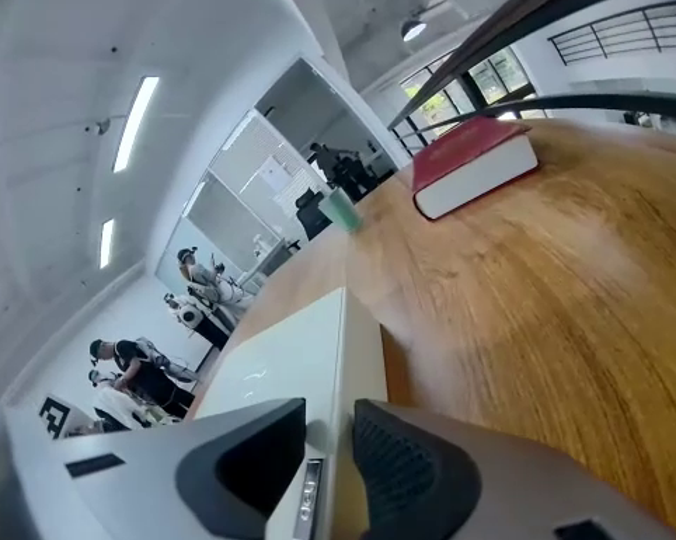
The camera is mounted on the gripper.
- foreground pick, the surface at (394, 368) vs the surface at (382, 135): the surface at (394, 368)
- book visible: yes
- 3D dist the surface at (213, 118) to the surface at (448, 279): 3.47 m
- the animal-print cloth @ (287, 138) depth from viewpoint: no animal-print cloth in view
